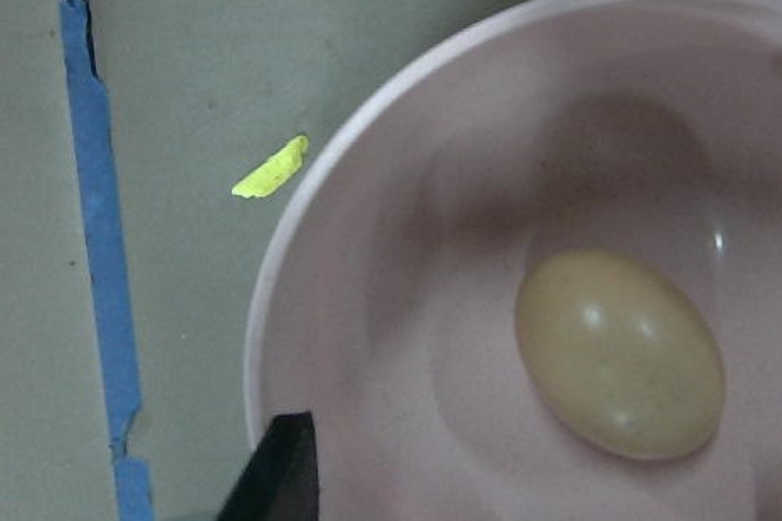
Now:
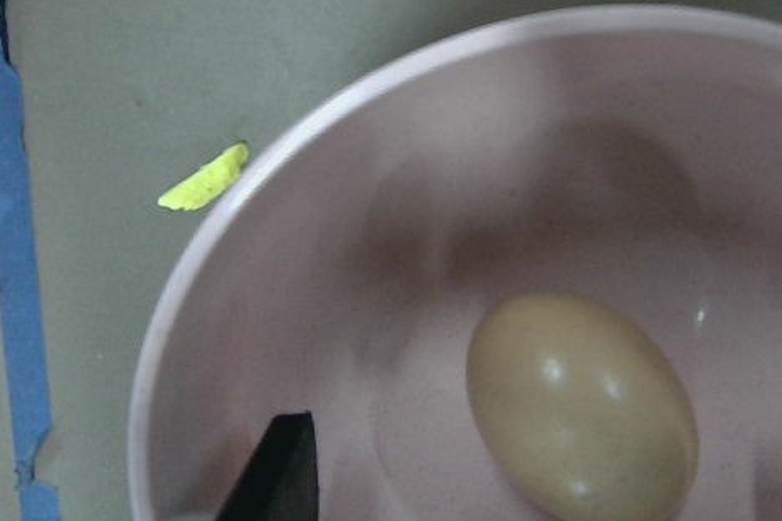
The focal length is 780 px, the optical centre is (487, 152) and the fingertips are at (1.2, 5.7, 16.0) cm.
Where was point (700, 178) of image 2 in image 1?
[709, 138]
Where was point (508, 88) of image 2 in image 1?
[531, 66]
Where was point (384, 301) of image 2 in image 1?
[439, 268]
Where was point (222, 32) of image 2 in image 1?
[282, 38]
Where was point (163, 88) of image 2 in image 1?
[231, 90]
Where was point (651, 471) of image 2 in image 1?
[684, 401]
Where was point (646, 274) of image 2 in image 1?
[668, 229]
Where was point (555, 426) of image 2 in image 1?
[596, 365]
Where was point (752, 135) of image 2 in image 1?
[750, 91]
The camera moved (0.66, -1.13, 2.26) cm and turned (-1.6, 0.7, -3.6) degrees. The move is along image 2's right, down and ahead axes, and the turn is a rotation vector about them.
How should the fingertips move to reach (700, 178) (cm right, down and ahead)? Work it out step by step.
Same point in image 1: (709, 138)
Lens distortion: small
Corrected for the turn = (709, 138) rotated by (1.6, -0.7, 3.6) degrees = (700, 130)
Shift in y = 130 - 178 = -48 px
Pixels from centre = 130 - 152 = -22 px
Depth = (focal length * move down - pixels from centre * move ahead) / shift = (780 * (-1.13) - (-22) * 2.26) / (-48) = (-881.4 - (-49.72)) / (-48) = -831.68 / (-48) = 17.3 cm
Right of the camera = (x - centre x) * depth / focal length = (700 - 487) * 17.3 / 780 = 4.7 cm
Down from the camera = (y - centre y) * depth / focal length = (178 - 152) * 17.3 / 780 = 0.6 cm
Offset = (right, down, depth) - fingertips = (4.7, 0.6, 17.3) - (1.2, 5.7, 16.0) = (3.5, -5.1, 1.3) cm
Would closing now pinch that exact spot? no
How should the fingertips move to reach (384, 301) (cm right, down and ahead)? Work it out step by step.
Same point in image 1: (439, 268)
Lens distortion: small
Corrected for the turn = (439, 268) rotated by (1.6, -0.7, 3.6) degrees = (423, 242)
Shift in y = 242 - 301 = -59 px
Pixels from centre = 242 - 152 = 90 px
Depth = (focal length * move down - pixels from centre * move ahead) / shift = (780 * (-1.13) - 90 * 2.26) / (-59) = (-881.4 - 203.4) / (-59) = -1084.8 / (-59) = 18.4 cm
Right of the camera = (x - centre x) * depth / focal length = (384 - 487) * 18.4 / 780 = -2.4 cm
Down from the camera = (y - centre y) * depth / focal length = (301 - 152) * 18.4 / 780 = 3.5 cm
Offset = (right, down, depth) - fingertips = (-2.4, 3.5, 18.4) - (1.2, 5.7, 16.0) = (-3.6, -2.2, 2.4) cm
Would closing now pinch that exact spot? no
